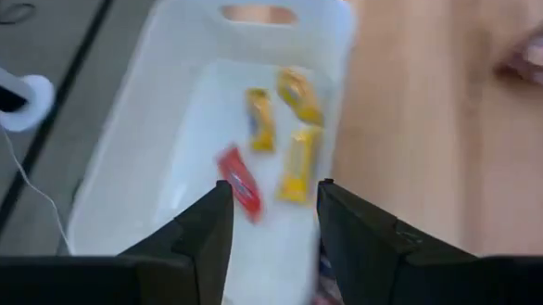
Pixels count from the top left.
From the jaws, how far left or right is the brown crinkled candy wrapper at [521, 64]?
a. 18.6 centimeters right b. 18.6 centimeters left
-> a
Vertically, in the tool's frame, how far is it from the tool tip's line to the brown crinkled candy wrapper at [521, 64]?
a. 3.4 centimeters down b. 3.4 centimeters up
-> b
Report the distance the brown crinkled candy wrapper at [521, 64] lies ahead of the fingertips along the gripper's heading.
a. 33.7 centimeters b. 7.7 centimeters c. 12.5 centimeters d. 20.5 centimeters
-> c
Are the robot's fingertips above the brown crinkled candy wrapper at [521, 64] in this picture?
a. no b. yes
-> a
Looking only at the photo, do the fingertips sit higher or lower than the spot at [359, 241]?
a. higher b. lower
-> a
